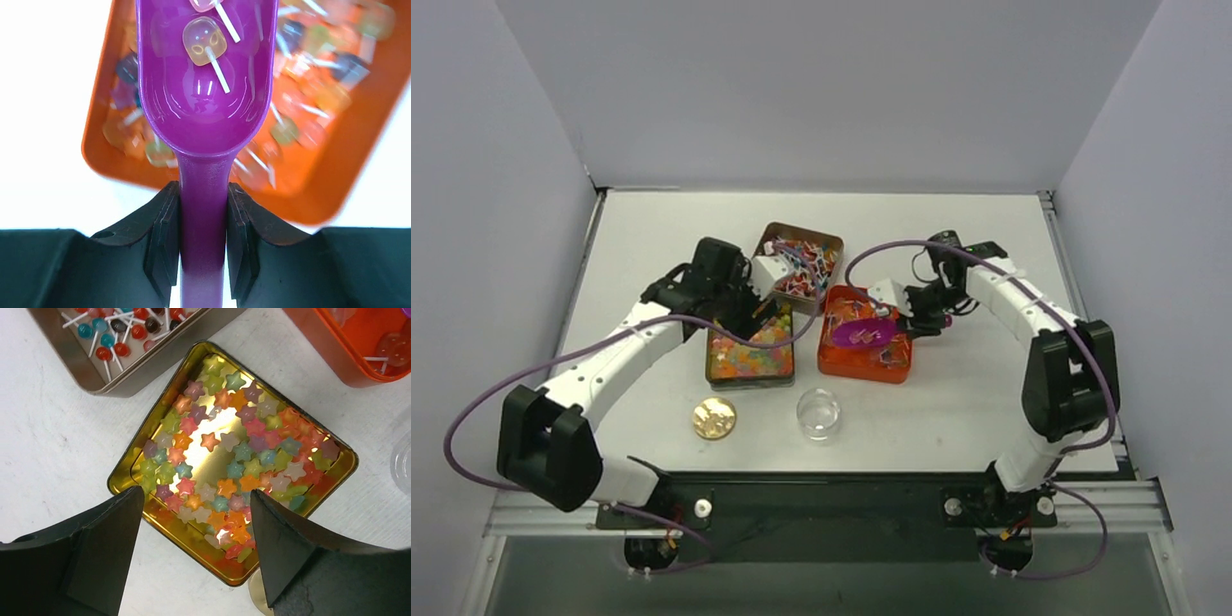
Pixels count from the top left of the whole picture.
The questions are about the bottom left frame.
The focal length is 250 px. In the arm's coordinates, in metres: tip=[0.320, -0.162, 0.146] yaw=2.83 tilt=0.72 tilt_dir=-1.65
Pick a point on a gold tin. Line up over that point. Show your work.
Gold tin: at (122, 481)
Where the gripper would land: (223, 459)
Gap right in the image ≈ -0.106 m
Gap up in the image ≈ -0.025 m
Image right, in the arm's axes = (cos(yaw), sin(yaw)) = (cos(2.83), sin(2.83)) = (-0.952, 0.307)
Image up, in the arm's axes = (-sin(yaw), cos(yaw)) = (-0.307, -0.952)
Move = gap right × image right + gap up × image up = -0.106 × (-0.952, 0.307) + (-0.025) × (-0.307, -0.952) = (0.109, -0.009) m
Goal = tip + move = (0.320, -0.162) + (0.109, -0.009) = (0.429, -0.171) m
Distance to move = √(0.109² + (-0.009)²) = 0.109 m
Already lined up (within 0.02 m)? 0.109 ≥ 0.02, so no
